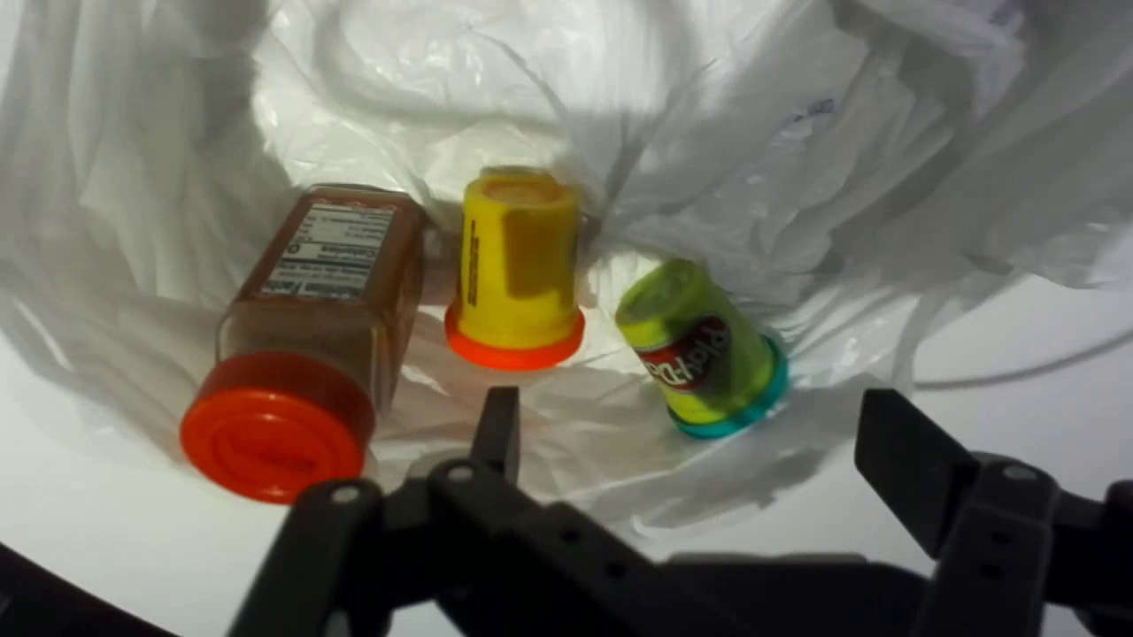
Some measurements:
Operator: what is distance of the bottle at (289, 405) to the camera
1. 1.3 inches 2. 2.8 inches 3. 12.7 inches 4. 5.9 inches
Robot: 4
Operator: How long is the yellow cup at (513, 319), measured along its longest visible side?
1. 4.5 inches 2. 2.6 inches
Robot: 2
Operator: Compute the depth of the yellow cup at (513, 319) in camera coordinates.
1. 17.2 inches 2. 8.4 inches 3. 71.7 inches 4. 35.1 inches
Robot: 2
